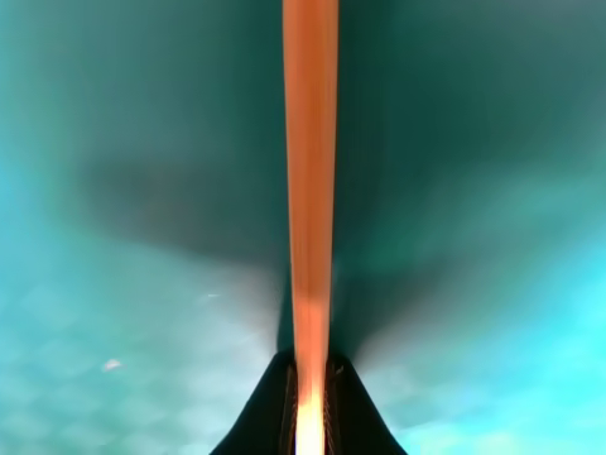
<question>Answer this for the image: the teal tray located at (44, 315) closer to the camera than the wooden stick located at (309, 190)? (yes/no)</question>
<answer>No.</answer>
<question>Depth of the spot at pixel (500, 321) from the viewer? No need to be exact. Spell it out.</question>
<answer>Eight centimetres.</answer>
<question>Depth of the spot at pixel (77, 183) from the viewer? No need to be exact. Spell it out.</question>
<answer>Eight centimetres.</answer>
<question>If I'm looking through this camera, how far away is the spot at pixel (537, 333)? No need to be exact. Spell it out.</question>
<answer>Eight centimetres.</answer>
<question>How do the spot at pixel (563, 142) and the spot at pixel (99, 309) compare, which is closer to the camera?</question>
<answer>The spot at pixel (563, 142).</answer>
<question>Please verify whether the lens is less than 4.9 centimetres from the spot at pixel (14, 207). (yes/no)</question>
<answer>No.</answer>
